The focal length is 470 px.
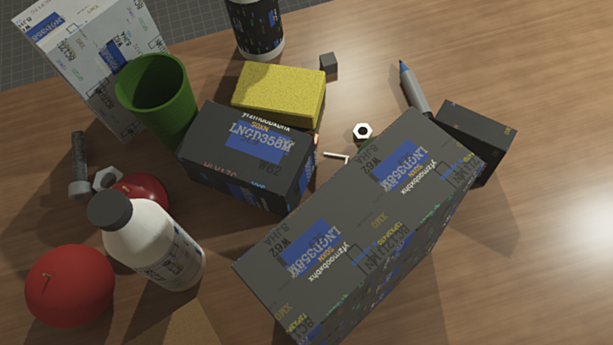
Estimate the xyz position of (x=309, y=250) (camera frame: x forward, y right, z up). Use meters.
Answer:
(0.283, 0.002, -0.047)

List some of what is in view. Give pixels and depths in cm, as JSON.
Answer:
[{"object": "box", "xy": [248, 157], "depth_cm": 47.3}, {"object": "sponge", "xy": [280, 94], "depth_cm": 54.2}, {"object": "nut", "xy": [364, 128], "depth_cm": 54.8}, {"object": "cube", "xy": [329, 63], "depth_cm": 57.7}]

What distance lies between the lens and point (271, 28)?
0.56 meters

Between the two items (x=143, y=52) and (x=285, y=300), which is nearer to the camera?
(x=285, y=300)

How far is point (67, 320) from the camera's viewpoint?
0.43m

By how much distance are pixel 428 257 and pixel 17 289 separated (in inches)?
17.36

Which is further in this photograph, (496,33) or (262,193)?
(496,33)

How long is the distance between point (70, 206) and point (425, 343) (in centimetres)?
41.8

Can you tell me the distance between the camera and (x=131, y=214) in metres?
0.35

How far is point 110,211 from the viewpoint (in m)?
0.34

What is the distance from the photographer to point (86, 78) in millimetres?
464

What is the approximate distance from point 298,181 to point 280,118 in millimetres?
99

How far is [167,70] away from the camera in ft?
1.64

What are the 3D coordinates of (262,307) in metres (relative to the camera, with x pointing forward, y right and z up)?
(0.475, -0.045, -0.137)

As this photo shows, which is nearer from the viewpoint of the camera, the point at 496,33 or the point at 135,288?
the point at 135,288

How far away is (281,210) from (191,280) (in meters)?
0.12

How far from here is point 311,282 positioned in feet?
0.90

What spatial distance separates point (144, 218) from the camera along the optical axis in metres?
0.37
